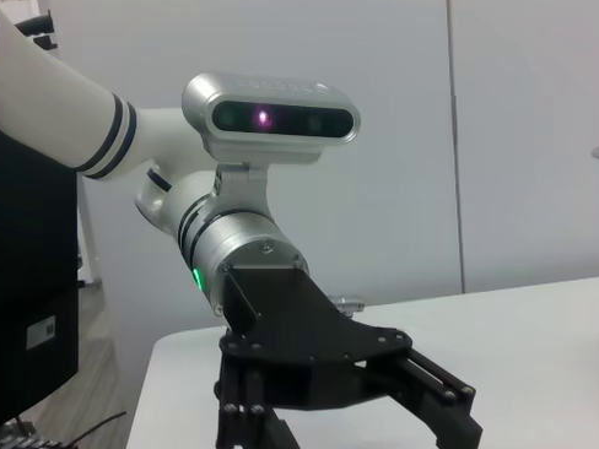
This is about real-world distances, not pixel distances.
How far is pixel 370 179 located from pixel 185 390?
11.89 inches

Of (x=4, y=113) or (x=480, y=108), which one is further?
(x=480, y=108)

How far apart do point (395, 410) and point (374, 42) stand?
380 millimetres

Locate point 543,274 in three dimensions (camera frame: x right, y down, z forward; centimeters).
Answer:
(27.0, 5.5, 83.3)

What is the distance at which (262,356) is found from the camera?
0.358 m

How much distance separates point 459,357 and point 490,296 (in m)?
0.158

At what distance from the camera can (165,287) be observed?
81.5cm

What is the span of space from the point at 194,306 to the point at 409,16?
15.03 inches

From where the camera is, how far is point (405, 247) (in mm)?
816

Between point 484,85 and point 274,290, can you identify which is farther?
point 484,85

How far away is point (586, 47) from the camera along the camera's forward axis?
77.8 cm

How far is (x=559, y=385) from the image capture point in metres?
0.580

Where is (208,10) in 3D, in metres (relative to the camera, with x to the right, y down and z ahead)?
(-0.091, -0.213, 0.742)

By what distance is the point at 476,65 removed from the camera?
2.543ft

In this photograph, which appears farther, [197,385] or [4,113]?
[197,385]

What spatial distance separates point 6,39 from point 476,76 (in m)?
0.491

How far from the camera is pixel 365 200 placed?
80.3 cm

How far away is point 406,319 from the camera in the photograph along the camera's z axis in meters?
0.748

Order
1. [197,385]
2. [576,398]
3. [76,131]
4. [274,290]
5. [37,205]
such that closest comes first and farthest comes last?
[274,290] < [76,131] < [576,398] < [197,385] < [37,205]

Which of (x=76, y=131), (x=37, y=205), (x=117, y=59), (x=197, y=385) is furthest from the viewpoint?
(x=37, y=205)

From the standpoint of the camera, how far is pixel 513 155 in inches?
31.52

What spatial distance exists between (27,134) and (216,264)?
0.505ft

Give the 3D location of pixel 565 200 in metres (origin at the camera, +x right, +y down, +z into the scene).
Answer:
(0.288, -0.026, 0.816)
